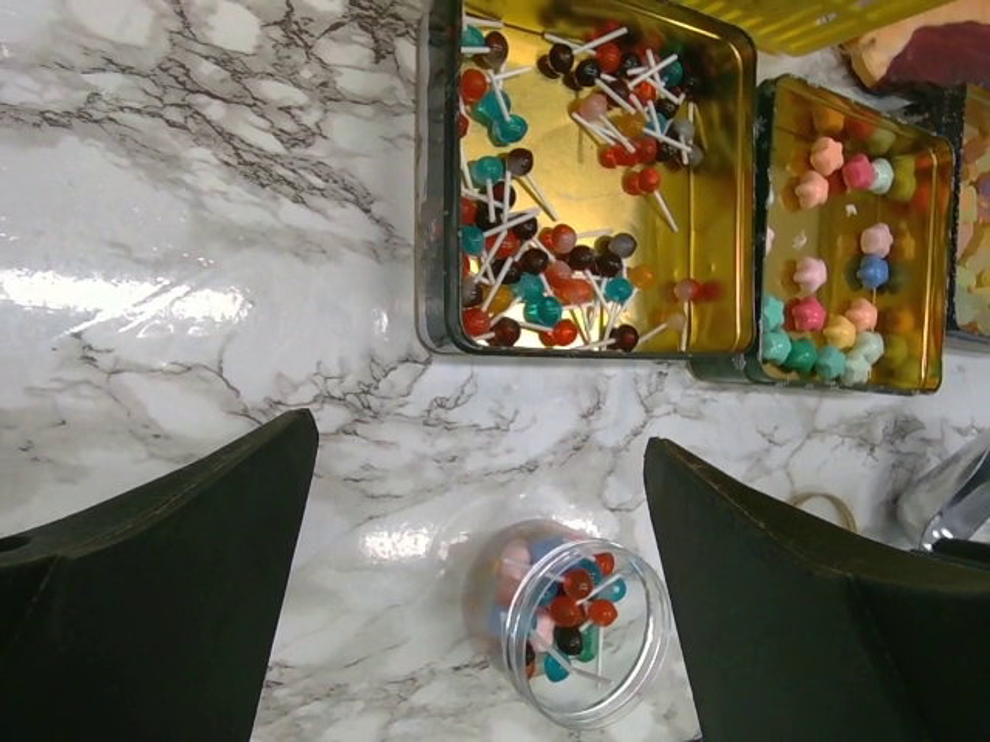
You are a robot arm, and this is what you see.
How far should you strafe to line up with the jar located at (565, 609)?

3.8 centimeters to the right

How far to go forward till I'm level with the jar located at (565, 609)?

Approximately 1.8 centimeters

